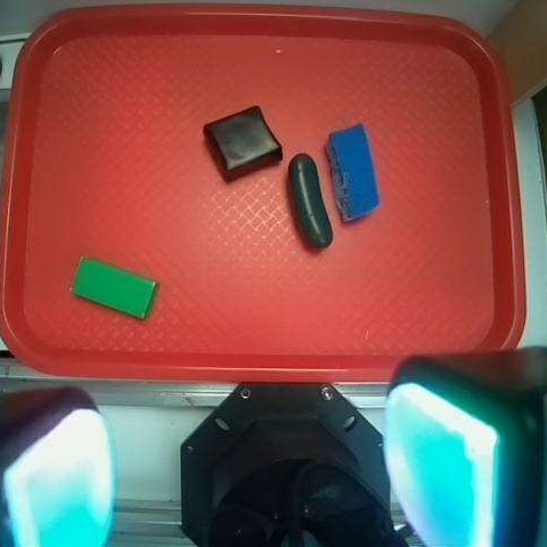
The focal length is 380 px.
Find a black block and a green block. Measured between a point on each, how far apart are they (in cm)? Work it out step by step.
Black block: pixel (242, 143), depth ≈ 27.6 cm
Green block: pixel (113, 286), depth ≈ 27.8 cm
Difference across the image ≈ 14.3 cm
Depth difference = 27.8 - 27.6 = 0.2 cm
Total distance = sqrt(difference across the image^2 + depth difference^2) = sqrt(14.3^2 + 0.2^2) = 14.3 cm
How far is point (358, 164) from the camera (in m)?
0.29
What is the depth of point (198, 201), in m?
0.30
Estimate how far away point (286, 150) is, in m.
0.30
